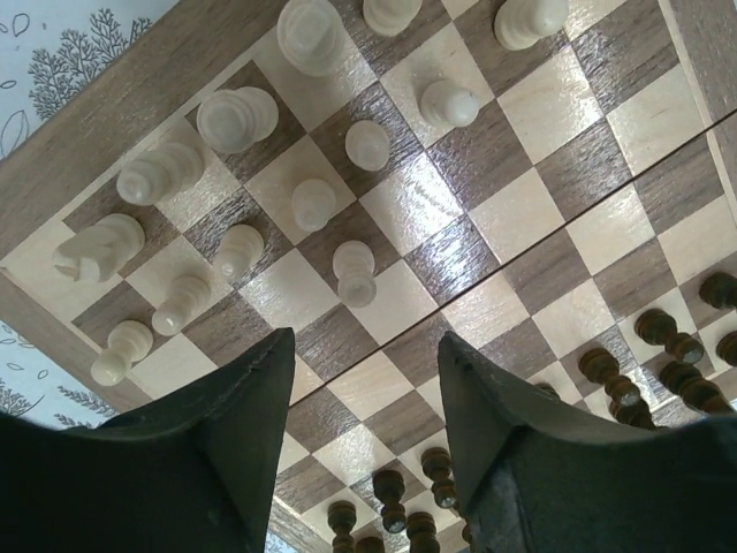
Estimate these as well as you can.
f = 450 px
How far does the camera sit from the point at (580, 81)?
0.160 m.
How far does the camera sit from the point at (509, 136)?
0.166 m.
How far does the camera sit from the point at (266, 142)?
0.160 m.
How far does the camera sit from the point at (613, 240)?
0.186 m.
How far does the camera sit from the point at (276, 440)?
0.122 m.
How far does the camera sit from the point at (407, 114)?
0.160 m.
